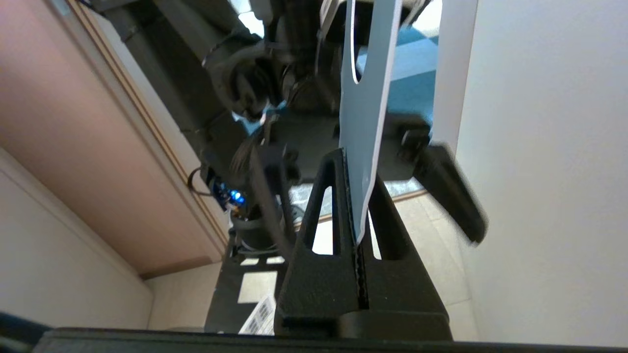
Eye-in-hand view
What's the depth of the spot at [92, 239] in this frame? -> Approx. 1004 mm.
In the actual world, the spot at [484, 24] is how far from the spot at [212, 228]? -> Approx. 1009 mm.
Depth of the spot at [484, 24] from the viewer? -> Approx. 730 mm.
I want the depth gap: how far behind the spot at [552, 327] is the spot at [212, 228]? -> Approx. 657 mm.
